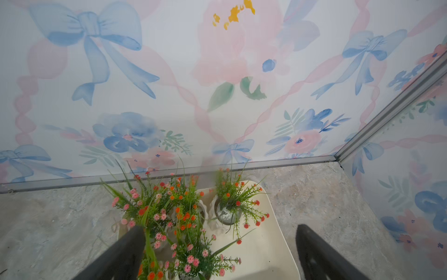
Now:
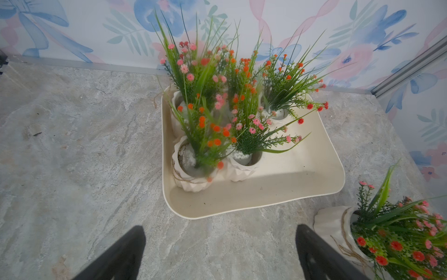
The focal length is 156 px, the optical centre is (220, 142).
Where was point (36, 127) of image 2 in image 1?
[4, 263]
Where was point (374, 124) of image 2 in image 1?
[340, 194]
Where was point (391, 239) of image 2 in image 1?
out of view
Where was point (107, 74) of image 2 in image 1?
[81, 190]
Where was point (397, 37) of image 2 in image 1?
[335, 122]
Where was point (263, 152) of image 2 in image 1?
[212, 274]
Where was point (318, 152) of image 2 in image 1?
[278, 247]
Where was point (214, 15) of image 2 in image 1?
[171, 136]
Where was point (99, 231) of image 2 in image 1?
out of view
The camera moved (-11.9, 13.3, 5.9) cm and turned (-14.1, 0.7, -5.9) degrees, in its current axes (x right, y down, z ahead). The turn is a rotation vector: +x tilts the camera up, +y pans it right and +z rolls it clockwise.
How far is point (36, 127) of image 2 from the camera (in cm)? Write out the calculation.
Match in image 1: (4, 263)
Lens distortion: small, but non-square pixels can throw off triangulation
Estimated depth ≈ 30.3 cm
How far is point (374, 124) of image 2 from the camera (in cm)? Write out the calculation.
Match in image 1: (340, 194)
Lens distortion: small
Corrected for the turn = (340, 194) rotated by (14.1, -0.7, 5.9) degrees = (327, 165)
Shift in x = 327 - 374 = -47 px
Pixels from centre = 327 - 220 = 107 px
Depth = (focal length · move right - pixels from centre · move ahead) / shift = (156 · (-11.9) - 107 · 5.9) / (-47) = (-1856.4 - 631.3) / (-47) = -2487.7 / (-47) = 52.9 cm
